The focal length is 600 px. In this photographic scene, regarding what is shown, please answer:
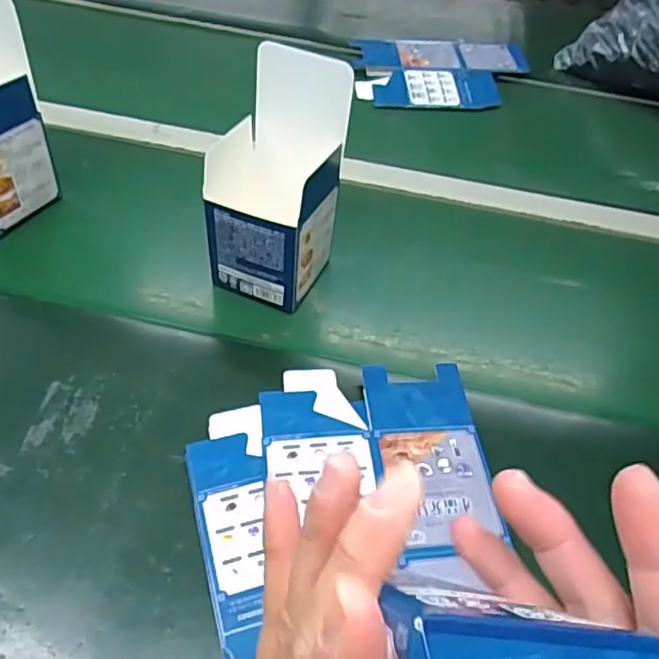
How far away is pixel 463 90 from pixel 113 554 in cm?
65.6

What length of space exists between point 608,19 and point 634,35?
0.199 ft

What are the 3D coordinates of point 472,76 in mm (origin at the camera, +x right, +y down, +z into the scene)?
(184, -326, 771)

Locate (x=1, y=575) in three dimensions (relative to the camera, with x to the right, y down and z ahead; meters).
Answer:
(-0.196, 0.147, 0.358)

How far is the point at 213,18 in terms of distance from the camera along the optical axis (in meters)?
0.825

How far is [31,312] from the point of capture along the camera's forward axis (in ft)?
1.642

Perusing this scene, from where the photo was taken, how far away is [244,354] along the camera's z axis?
47.9 centimetres

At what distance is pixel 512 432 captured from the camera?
0.464m

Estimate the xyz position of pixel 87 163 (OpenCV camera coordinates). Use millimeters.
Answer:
(-251, -173, 622)

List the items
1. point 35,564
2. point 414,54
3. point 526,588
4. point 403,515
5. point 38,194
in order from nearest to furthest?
point 403,515 → point 526,588 → point 35,564 → point 38,194 → point 414,54

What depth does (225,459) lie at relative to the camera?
0.414 meters

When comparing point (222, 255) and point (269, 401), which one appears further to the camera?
point (222, 255)

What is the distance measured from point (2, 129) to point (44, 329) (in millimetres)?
171

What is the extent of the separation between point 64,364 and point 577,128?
723 millimetres

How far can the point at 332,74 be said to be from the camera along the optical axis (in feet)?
1.460

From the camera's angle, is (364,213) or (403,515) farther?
(364,213)

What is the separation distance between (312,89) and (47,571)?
0.376 metres

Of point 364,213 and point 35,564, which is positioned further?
point 364,213

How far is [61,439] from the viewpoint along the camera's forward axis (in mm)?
419

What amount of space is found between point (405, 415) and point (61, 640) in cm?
25.9

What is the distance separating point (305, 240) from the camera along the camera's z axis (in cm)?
48.1

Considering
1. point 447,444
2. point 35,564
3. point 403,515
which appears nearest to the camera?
point 403,515

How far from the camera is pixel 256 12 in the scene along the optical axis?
89.1 centimetres
